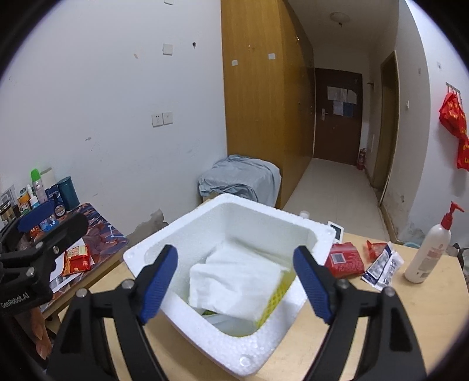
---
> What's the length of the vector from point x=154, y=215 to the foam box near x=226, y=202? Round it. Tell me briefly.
Close to 1.1 m.
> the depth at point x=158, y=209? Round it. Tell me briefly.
Around 1.2 m.
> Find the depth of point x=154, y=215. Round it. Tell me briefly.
Estimated at 1.2 m.
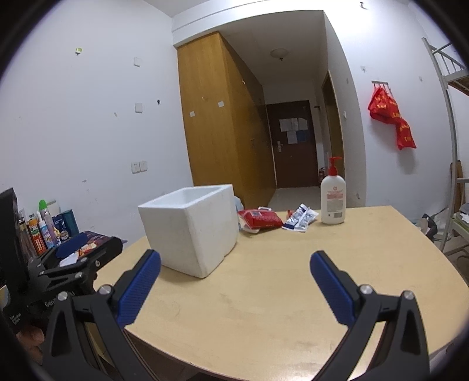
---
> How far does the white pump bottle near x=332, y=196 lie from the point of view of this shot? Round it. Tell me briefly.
Maybe 0.5 m.
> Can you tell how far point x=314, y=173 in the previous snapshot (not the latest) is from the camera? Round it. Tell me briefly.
It's 2.9 m away.
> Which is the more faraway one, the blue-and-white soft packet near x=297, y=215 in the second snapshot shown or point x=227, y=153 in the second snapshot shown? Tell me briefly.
The more distant is point x=227, y=153 in the second snapshot shown.
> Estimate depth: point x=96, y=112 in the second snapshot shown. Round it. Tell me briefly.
That's 0.9 m.
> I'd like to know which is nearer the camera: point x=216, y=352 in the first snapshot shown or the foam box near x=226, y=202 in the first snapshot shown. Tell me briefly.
It's point x=216, y=352 in the first snapshot shown.
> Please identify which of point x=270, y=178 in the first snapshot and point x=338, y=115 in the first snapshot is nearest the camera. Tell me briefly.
That would be point x=270, y=178 in the first snapshot.
